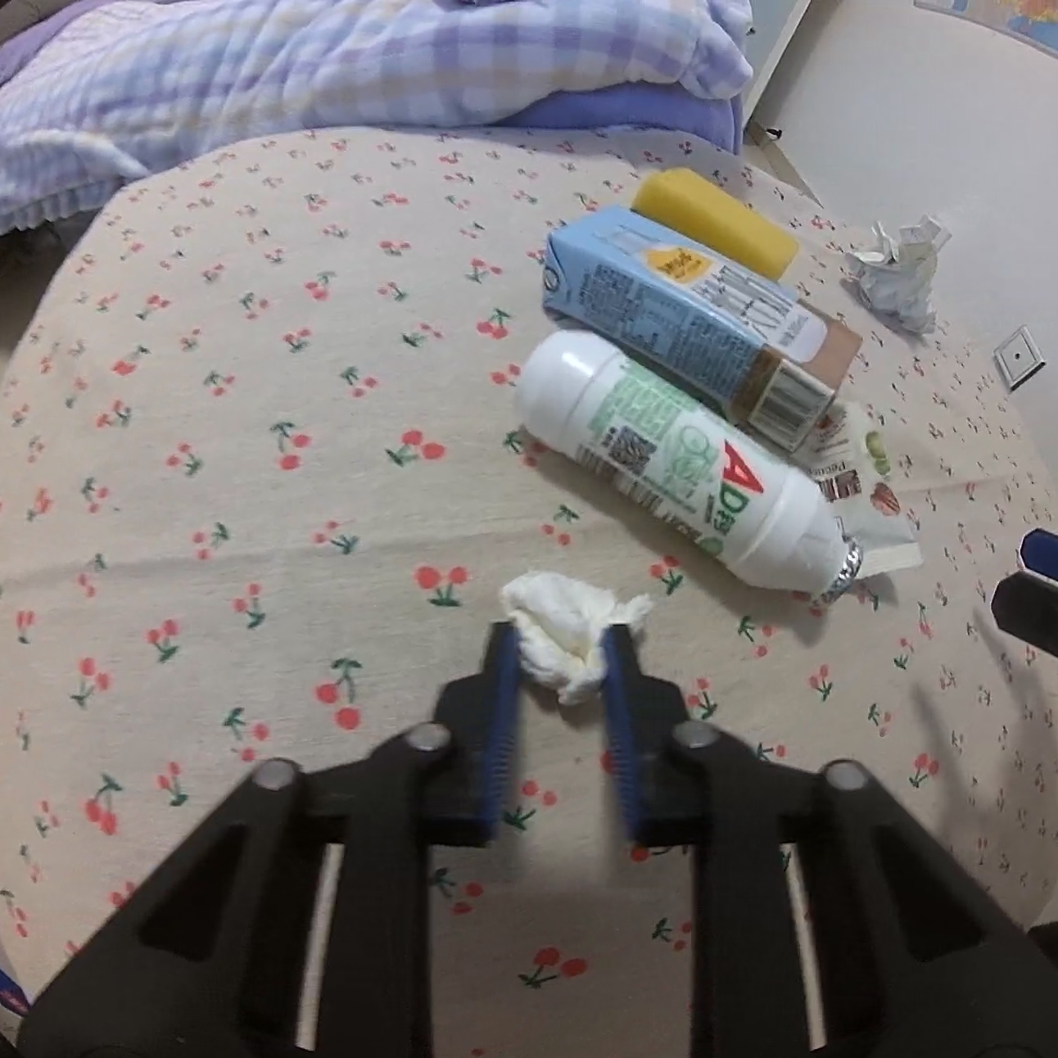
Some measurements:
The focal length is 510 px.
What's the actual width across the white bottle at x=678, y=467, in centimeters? It's about 3.3 cm across.
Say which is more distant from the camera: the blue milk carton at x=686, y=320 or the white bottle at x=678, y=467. The blue milk carton is deeper.
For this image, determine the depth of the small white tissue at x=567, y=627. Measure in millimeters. Approximately 125 mm.
